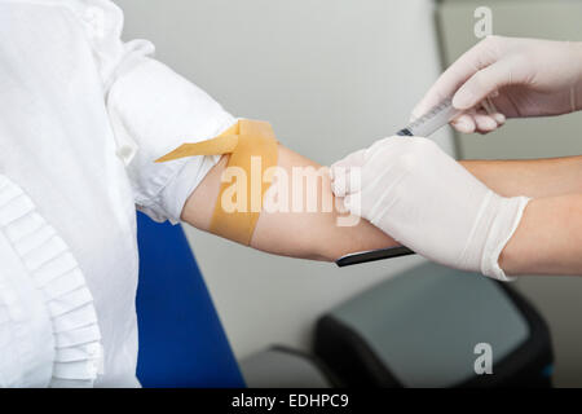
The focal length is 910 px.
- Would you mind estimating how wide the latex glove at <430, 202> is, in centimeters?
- Best guess: 8.1 cm.
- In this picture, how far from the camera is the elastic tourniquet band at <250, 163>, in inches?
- About 31.8 in.
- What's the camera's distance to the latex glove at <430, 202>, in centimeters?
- The latex glove at <430, 202> sits about 75.8 cm away.
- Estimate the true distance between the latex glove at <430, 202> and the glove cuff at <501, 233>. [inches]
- Around 2.5 in, point to point.
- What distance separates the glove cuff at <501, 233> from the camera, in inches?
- That's 28.8 in.
